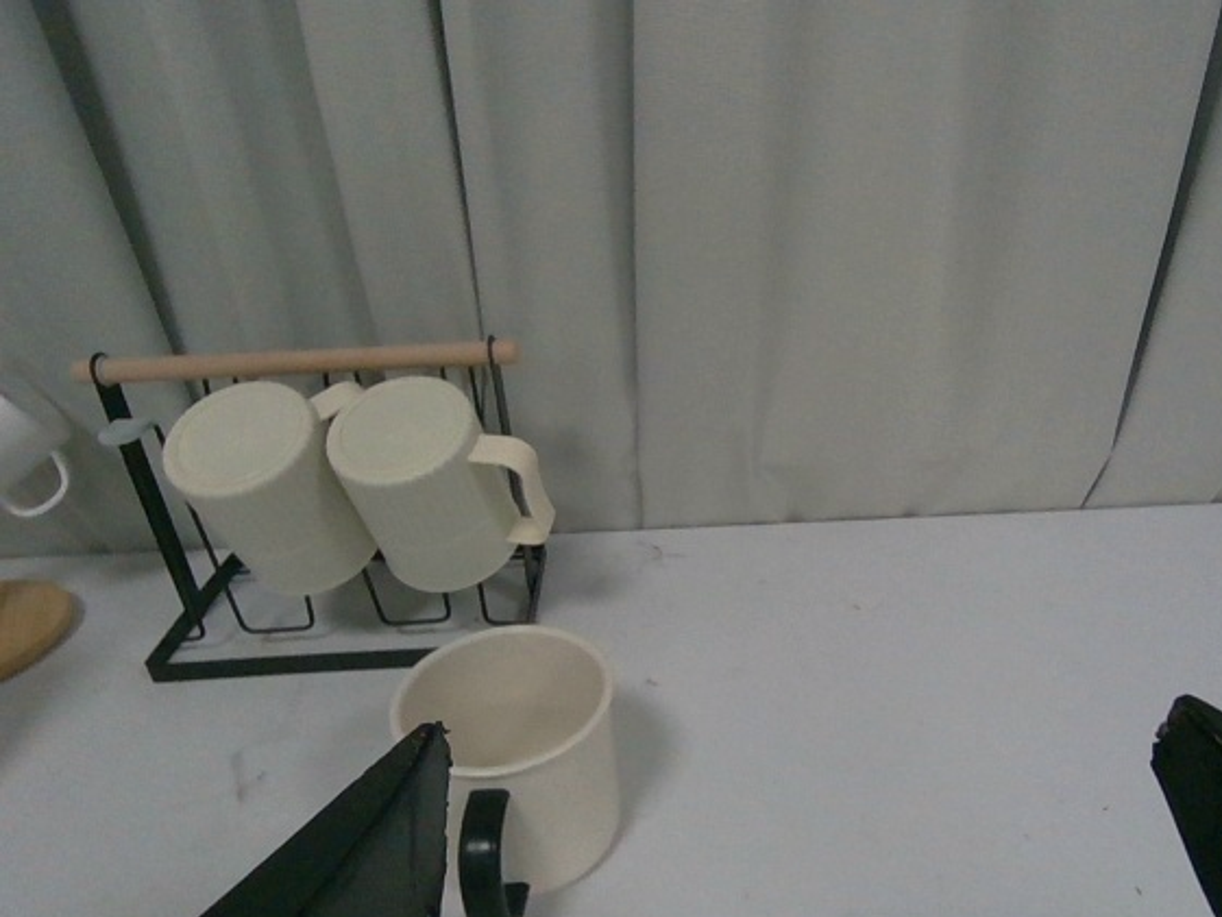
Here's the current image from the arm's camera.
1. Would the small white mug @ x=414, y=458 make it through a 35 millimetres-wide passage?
no
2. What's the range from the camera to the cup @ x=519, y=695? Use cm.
approx. 42.8 centimetres
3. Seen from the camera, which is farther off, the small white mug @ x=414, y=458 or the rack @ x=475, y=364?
the rack
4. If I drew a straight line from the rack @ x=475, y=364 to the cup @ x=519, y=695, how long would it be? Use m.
approx. 0.193 metres
